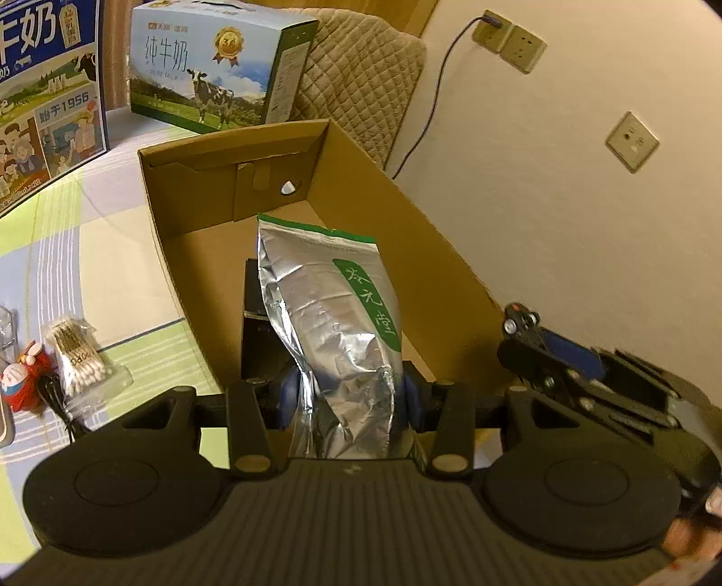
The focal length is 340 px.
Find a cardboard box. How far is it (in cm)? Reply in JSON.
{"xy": [211, 66], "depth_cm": 36.9}
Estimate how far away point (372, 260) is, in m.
0.182
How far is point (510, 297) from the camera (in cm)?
78.6
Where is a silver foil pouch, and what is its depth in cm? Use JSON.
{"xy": [329, 298], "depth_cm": 14.6}
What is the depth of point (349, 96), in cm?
68.2
